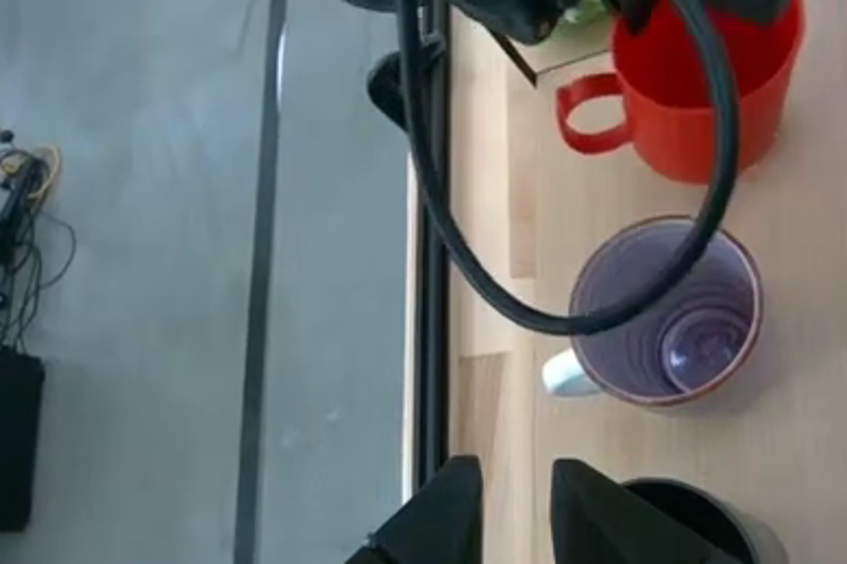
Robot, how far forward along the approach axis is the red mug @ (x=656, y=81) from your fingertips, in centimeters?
roughly 31.3 cm
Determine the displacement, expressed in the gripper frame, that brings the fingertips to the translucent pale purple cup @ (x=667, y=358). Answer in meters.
right: 0.110 m / down: 0.076 m / forward: 0.279 m
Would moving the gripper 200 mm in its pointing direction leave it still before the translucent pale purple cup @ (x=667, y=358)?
yep
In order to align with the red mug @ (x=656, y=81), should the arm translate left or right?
right
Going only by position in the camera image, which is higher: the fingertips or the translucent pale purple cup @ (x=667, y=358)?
the translucent pale purple cup @ (x=667, y=358)
